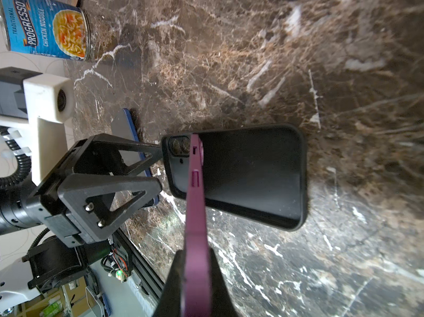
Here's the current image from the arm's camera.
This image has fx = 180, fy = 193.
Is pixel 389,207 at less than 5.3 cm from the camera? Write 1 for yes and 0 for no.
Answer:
0
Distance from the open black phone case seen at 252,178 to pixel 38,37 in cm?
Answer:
37.9 cm.
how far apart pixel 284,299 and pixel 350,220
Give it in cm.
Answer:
8.9 cm.
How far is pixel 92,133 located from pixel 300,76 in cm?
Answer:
43.4 cm.
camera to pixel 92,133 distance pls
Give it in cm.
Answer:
39.2 cm.
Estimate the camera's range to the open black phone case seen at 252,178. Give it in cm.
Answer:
14.8 cm.
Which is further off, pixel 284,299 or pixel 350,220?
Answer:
Pixel 284,299.
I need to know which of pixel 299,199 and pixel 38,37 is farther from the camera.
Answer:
Pixel 38,37.
